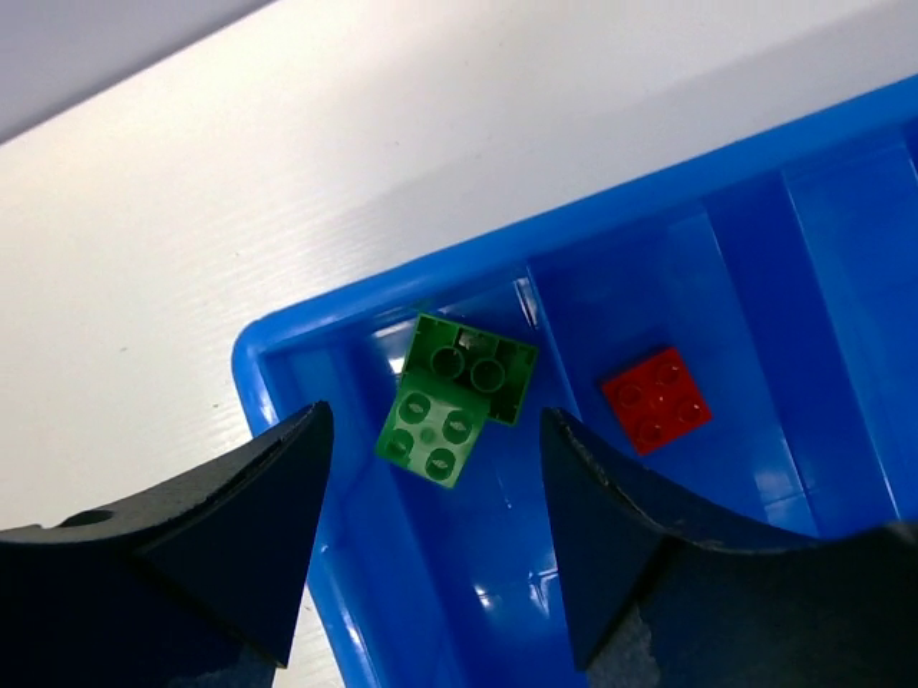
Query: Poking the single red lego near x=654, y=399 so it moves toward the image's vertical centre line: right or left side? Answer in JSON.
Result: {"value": "right"}
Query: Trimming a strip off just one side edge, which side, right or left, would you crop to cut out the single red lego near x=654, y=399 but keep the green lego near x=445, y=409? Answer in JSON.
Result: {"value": "right"}
